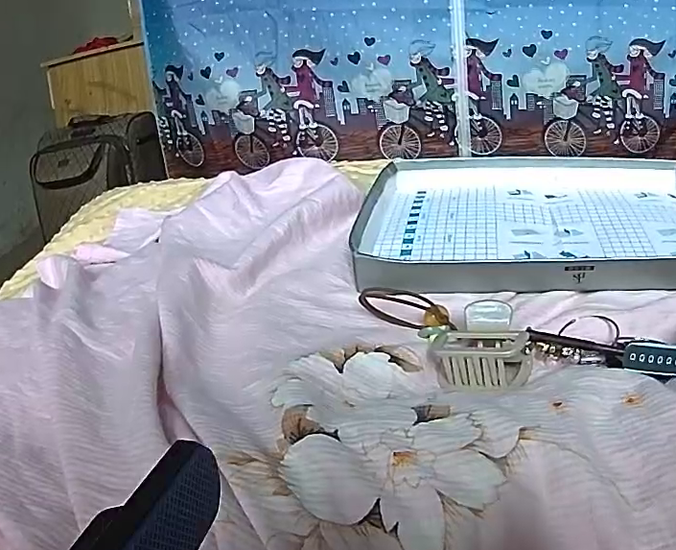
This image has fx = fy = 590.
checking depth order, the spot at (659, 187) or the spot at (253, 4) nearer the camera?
The spot at (659, 187)
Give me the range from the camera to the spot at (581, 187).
Approx. 62.7cm
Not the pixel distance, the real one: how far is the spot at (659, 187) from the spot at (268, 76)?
Approx. 94.2cm
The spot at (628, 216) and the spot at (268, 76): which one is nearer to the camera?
The spot at (628, 216)
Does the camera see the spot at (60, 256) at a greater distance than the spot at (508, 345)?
Yes
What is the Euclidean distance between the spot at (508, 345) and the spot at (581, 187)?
Approx. 34.9cm
